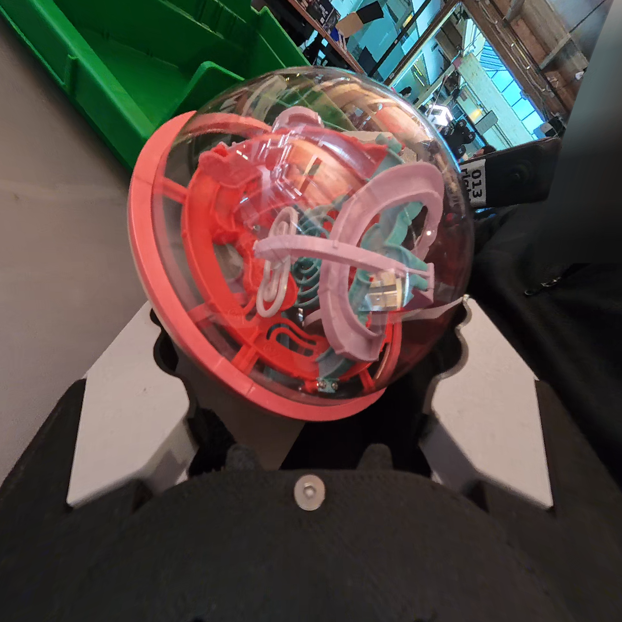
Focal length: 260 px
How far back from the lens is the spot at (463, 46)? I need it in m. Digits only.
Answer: 4.945
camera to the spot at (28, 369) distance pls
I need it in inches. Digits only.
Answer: 4.3
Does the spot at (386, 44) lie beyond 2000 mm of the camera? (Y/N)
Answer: Y
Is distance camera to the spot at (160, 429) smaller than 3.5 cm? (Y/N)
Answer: N
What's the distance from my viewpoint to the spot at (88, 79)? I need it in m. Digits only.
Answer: 0.151
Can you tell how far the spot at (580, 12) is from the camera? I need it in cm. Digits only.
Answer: 268.8
